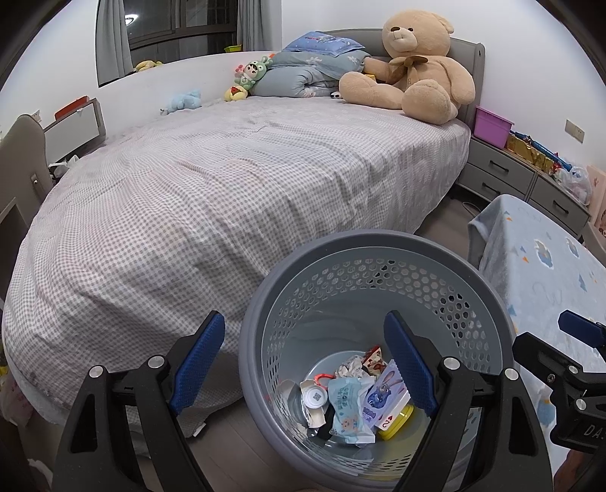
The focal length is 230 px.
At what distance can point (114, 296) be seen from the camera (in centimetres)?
17.1

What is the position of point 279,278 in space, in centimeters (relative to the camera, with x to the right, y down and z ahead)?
(-2.3, 1.9, 21.4)

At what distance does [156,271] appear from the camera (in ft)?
0.664

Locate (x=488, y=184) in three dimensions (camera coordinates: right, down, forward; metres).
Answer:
(1.080, -0.436, 1.005)

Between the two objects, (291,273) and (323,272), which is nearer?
(291,273)

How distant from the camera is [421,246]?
9.84 inches

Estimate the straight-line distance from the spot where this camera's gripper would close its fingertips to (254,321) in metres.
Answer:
0.064

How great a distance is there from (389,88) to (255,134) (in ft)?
2.870

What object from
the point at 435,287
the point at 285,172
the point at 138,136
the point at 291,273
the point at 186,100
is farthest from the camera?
the point at 186,100

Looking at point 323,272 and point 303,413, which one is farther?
point 303,413

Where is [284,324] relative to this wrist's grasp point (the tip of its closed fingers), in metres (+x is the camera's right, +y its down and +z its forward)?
(-0.022, 0.037, 0.116)

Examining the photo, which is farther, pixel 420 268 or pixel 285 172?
pixel 285 172

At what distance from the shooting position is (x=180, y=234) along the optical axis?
219mm

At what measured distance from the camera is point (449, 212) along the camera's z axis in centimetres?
114.5

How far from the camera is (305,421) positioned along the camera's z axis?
0.989ft

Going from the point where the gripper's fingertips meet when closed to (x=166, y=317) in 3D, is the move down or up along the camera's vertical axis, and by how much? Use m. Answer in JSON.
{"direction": "down", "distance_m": 0.029}

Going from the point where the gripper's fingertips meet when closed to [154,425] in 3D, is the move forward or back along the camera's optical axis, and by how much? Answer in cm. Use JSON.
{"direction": "back", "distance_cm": 8.8}

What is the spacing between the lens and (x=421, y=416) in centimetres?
26.0

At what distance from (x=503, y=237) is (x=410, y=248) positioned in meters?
0.257

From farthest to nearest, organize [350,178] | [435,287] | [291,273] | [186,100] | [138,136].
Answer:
[186,100] → [138,136] → [350,178] → [435,287] → [291,273]

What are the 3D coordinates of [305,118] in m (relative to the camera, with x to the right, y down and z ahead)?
(0.004, -0.377, 0.546)

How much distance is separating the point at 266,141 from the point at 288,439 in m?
0.427

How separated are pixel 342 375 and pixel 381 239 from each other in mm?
231

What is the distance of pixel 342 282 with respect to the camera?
29.4 centimetres

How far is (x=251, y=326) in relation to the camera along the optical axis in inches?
6.87

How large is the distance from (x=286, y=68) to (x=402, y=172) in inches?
45.43

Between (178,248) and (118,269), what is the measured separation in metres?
0.071
